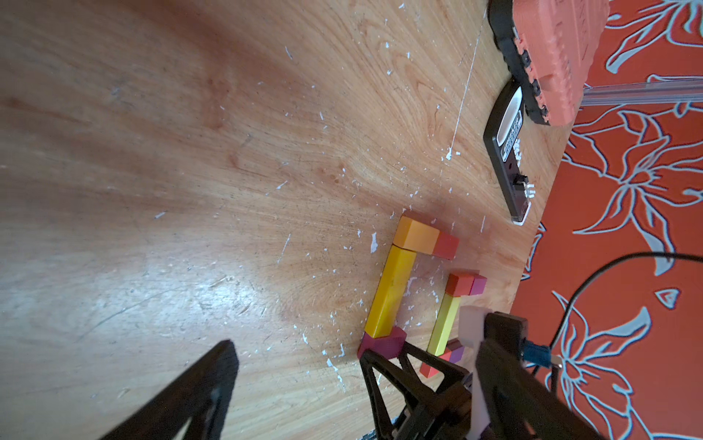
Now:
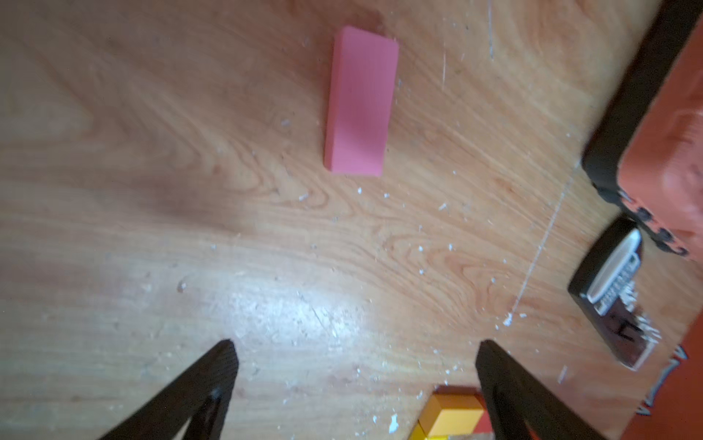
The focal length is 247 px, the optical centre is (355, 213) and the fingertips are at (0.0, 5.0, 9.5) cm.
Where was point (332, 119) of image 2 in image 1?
out of view
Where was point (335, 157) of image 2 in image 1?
out of view
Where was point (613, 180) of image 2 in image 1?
[510, 14]
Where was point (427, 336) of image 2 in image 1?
[395, 149]
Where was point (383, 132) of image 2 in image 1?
out of view
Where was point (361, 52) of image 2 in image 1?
out of view
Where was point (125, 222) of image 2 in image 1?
out of view
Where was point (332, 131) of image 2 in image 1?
out of view
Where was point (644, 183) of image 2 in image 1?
[528, 9]
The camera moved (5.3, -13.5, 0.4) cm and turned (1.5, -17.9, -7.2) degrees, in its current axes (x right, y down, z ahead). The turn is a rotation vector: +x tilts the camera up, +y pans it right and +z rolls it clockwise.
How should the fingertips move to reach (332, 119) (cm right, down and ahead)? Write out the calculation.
Same point in image 1: out of view, so can't triangulate
Estimated depth ≈ 11.9 cm
Right of the camera ≈ -1.1 cm
Down from the camera ≈ -4.2 cm
Offset = (right, down, depth) − fingertips = (-1.1, -4.2, 11.9) − (0.0, 5.0, 9.5) = (-1.1, -9.2, 2.4) cm
Between the fingers? no
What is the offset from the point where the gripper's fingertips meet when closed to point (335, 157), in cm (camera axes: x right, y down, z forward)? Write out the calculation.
Same point in image 1: out of view, so can't triangulate
Estimated depth ≈ 11.8 cm
Right of the camera ≈ -1.0 cm
Down from the camera ≈ -2.5 cm
Offset = (right, down, depth) − fingertips = (-1.0, -2.5, 11.8) − (0.0, 5.0, 9.5) = (-1.0, -7.5, 2.3) cm
Between the fingers? no
